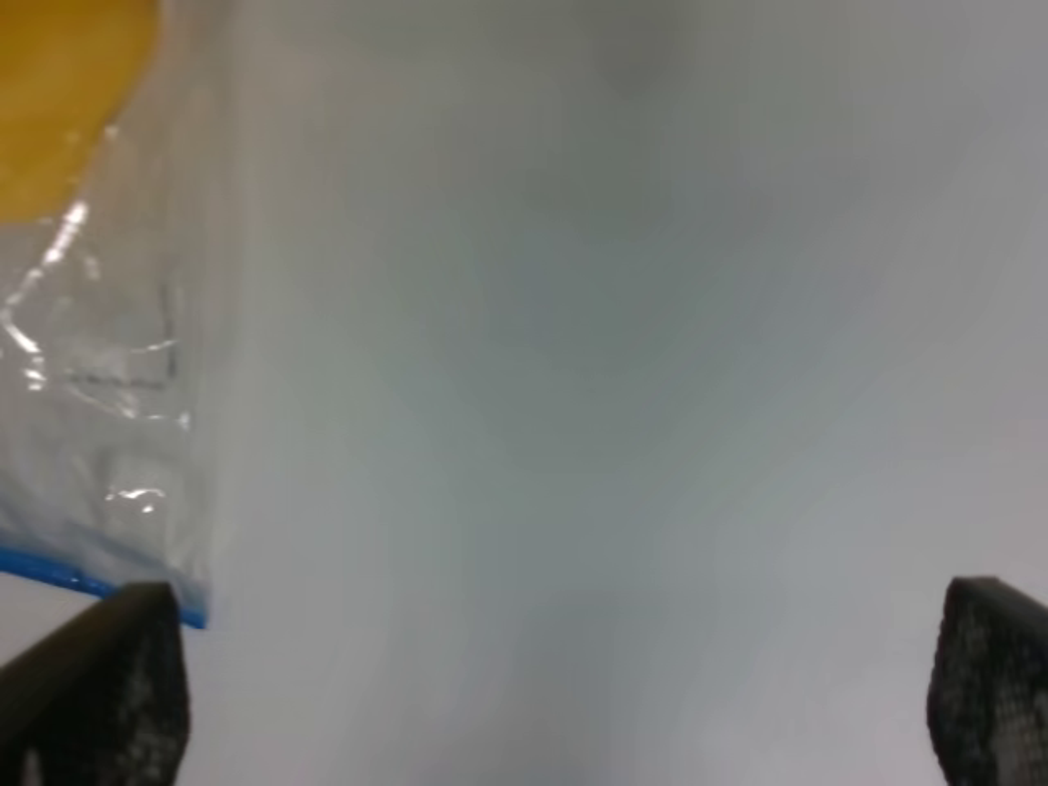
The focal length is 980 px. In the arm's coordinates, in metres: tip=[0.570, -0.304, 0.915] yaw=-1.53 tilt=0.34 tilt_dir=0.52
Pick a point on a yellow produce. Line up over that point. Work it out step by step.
Yellow produce: at (58, 90)
Where the gripper would land: (632, 443)
Error right in the picture ≈ -0.190 m
Error up in the picture ≈ 0.115 m
Picture right, in the arm's axes = (cos(yaw), sin(yaw)) = (cos(-1.53), sin(-1.53)) = (0.041, -0.999)
Picture up, in the arm's axes = (-sin(yaw), cos(yaw)) = (0.999, 0.041)
Move = error right × picture right + error up × picture up = -0.190 × (0.041, -0.999) + 0.115 × (0.999, 0.041) = (0.107, 0.195) m
Target = tip + move = (0.570, -0.304) + (0.107, 0.195) = (0.677, -0.109) m
Length of the move = √(0.107² + 0.195²) = 0.222 m
Lined up already (within 0.02 m)? 0.222 ≥ 0.02, so no
